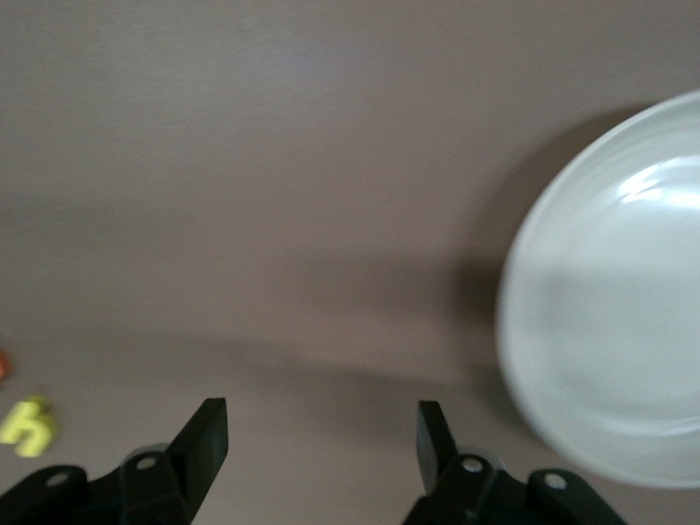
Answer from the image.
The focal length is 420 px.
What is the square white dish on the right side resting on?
The white dish is round, not square, and it rests on a plain grayish-brown surface.
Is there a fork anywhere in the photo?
No
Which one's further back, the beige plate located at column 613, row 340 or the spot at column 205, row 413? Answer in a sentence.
Of the beige plate located at column 613, row 340 and the spot at column 205, row 413, the one farther from the camera is the beige plate located at column 613, row 340.
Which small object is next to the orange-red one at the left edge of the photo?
A yellow letter-like piece
